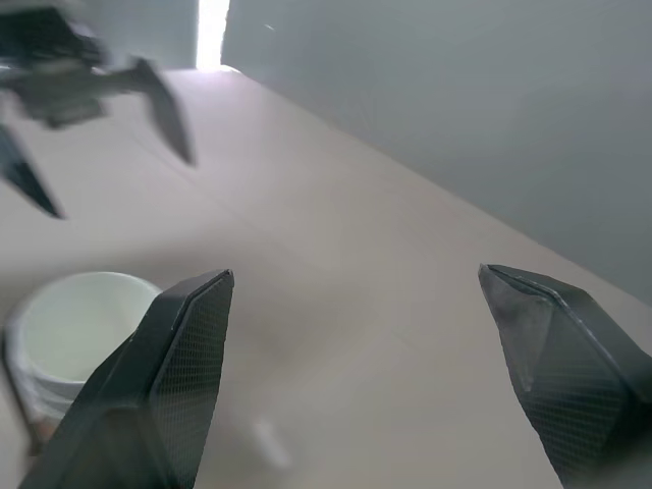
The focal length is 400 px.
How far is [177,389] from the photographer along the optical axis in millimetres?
66

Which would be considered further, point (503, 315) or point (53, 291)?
point (53, 291)

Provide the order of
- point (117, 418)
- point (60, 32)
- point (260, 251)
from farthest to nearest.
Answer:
point (260, 251) → point (60, 32) → point (117, 418)

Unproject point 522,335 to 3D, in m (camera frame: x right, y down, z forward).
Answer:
(0.041, 0.019, 0.082)

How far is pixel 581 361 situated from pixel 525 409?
0.021 m

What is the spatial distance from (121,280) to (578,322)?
0.821ft

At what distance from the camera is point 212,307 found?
85 millimetres

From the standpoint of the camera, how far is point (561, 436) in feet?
0.231

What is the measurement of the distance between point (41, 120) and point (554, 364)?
262 mm

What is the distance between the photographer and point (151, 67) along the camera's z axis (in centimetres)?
23.4

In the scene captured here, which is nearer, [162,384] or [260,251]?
[162,384]

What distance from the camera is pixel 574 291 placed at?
74 millimetres

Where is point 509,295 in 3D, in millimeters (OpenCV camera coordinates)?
(41, 11, 87)

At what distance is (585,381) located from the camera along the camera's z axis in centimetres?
6.5

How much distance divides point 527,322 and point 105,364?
3.07 inches

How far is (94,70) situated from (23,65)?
1.28 inches

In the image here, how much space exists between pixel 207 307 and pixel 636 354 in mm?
75

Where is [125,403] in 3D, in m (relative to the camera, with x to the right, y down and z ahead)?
(-0.028, 0.023, 0.057)

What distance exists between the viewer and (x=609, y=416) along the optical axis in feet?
0.200

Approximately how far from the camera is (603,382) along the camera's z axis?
0.062 m

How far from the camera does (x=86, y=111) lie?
22.9 centimetres

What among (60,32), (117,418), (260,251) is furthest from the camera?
(260,251)

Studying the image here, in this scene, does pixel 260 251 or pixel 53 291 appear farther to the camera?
pixel 260 251
